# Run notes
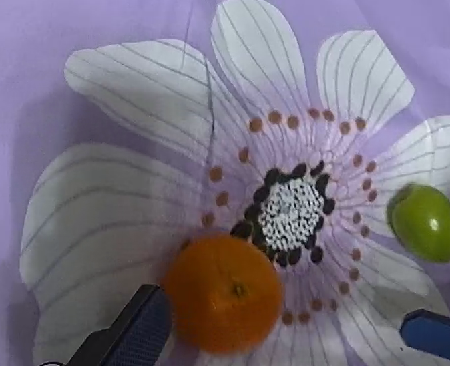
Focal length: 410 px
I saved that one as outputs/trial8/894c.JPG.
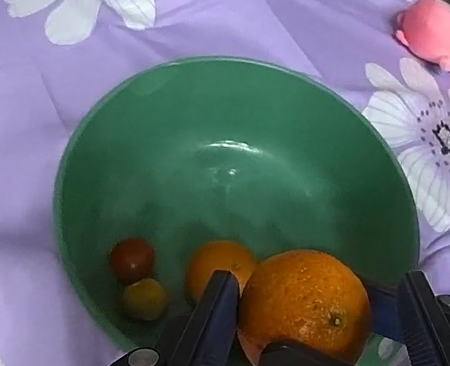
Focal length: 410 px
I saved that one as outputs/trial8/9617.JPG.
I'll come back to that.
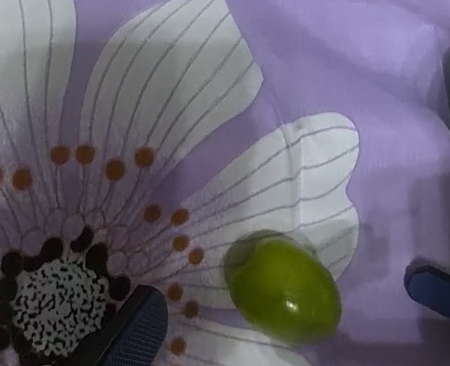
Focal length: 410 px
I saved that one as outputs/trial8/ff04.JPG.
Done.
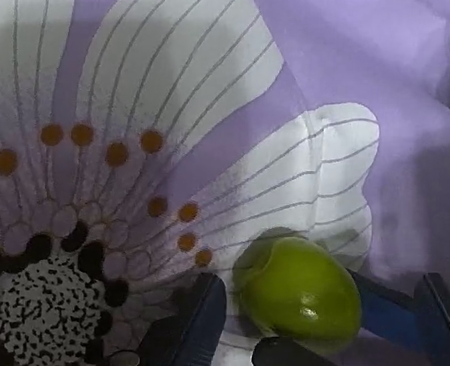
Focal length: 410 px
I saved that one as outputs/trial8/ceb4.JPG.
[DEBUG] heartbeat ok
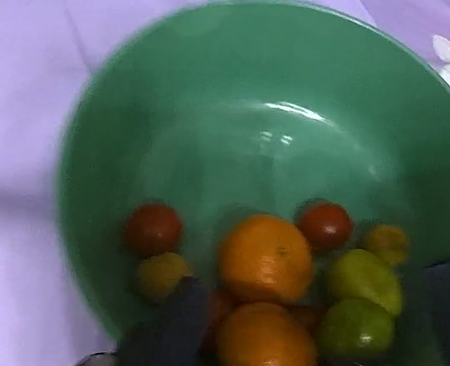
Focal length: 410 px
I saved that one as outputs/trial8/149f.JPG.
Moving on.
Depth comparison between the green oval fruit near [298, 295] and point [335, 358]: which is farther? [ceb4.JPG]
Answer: point [335, 358]
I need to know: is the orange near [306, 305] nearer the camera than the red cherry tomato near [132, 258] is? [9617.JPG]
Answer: yes
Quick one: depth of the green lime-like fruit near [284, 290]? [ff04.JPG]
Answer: ~12.9 cm
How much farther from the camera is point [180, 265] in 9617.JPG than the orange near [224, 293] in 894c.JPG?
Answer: 13.2 cm
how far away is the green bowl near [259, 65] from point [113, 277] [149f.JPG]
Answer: ~14.2 cm
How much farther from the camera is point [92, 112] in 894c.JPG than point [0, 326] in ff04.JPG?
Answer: 3.1 cm
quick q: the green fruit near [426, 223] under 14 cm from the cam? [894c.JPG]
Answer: no
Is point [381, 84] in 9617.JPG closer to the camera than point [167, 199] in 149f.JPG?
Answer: no
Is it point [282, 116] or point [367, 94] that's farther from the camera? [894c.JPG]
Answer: point [367, 94]
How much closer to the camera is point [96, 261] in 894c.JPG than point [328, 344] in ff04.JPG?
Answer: 3.1 cm
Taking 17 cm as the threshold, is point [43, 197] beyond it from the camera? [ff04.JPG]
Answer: no
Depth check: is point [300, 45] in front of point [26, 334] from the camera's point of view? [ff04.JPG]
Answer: no
